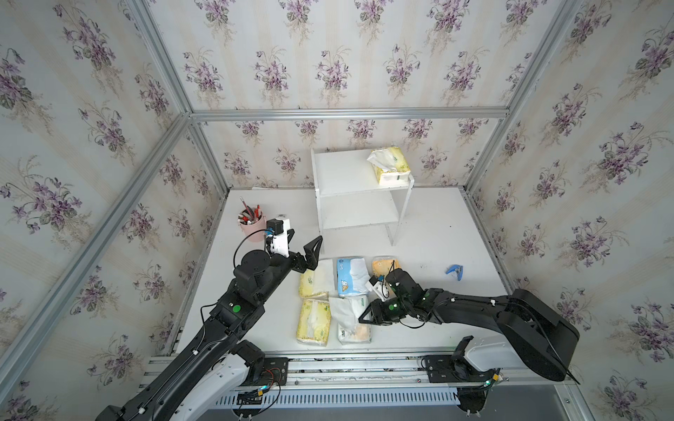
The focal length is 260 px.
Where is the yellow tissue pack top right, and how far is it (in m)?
(390, 166), 0.769 m
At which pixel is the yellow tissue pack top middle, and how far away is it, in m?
(314, 322), 0.790 m
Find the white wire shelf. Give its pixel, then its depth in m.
(349, 195), 0.762 m
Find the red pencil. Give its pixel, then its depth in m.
(250, 211), 0.996 m
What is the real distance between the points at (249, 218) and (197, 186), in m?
0.265
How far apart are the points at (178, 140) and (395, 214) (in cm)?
78.0
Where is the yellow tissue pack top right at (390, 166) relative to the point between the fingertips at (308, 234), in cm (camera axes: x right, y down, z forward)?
23.8, -20.0, 7.5
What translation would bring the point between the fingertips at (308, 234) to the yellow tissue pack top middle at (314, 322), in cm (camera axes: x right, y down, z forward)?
0.9, 27.8, 9.6
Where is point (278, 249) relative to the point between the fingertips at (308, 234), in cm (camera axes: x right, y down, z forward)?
-5.7, 2.6, -9.2
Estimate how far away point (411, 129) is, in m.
1.056
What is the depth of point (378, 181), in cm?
76.9
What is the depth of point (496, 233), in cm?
108.4
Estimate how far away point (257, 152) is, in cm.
110.6
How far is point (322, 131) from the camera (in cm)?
104.7
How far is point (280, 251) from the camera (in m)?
0.610
